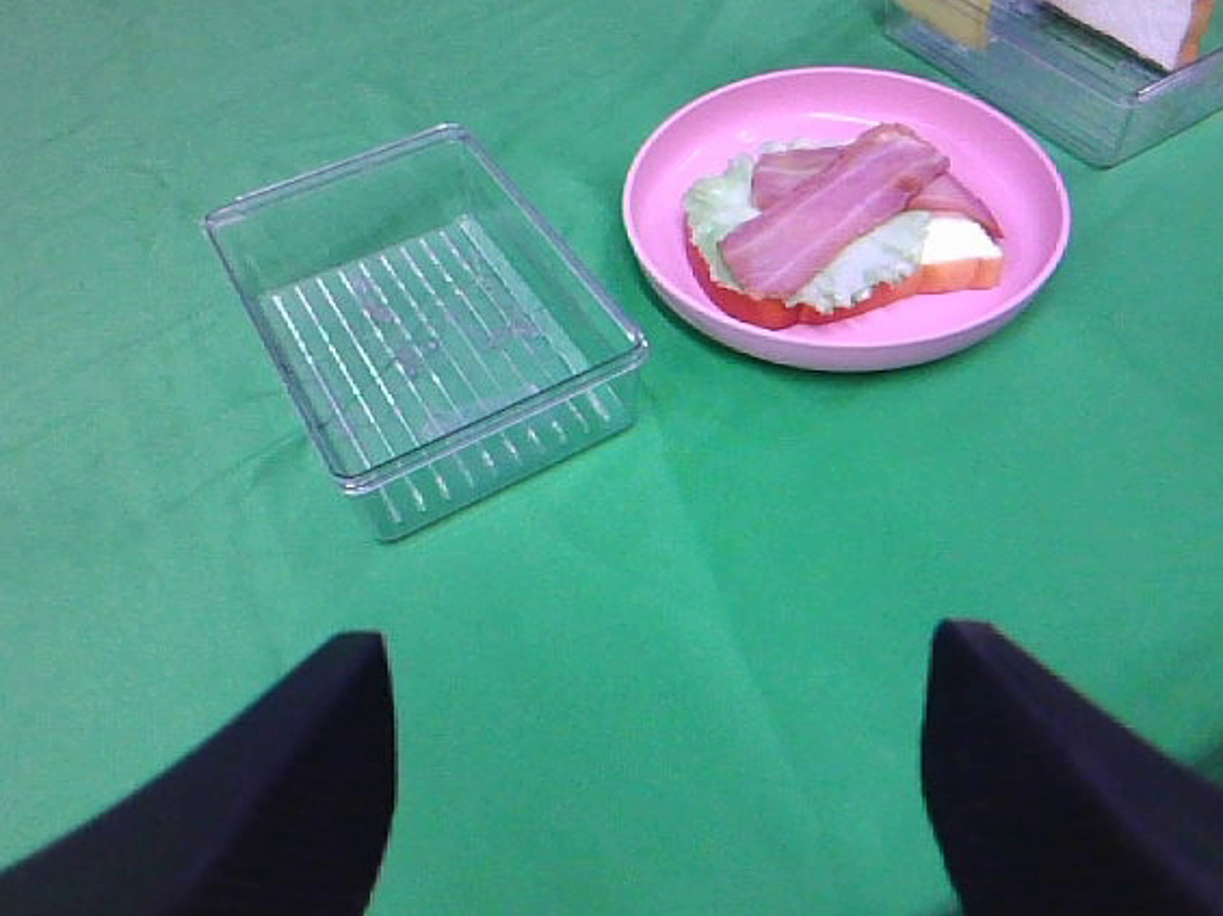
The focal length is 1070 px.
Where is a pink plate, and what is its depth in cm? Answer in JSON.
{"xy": [827, 105], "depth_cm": 58.2}
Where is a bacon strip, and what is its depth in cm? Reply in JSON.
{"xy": [784, 245], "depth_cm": 48.7}
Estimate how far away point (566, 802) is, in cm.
36.0
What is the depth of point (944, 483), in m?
0.44
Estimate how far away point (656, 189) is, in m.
0.54
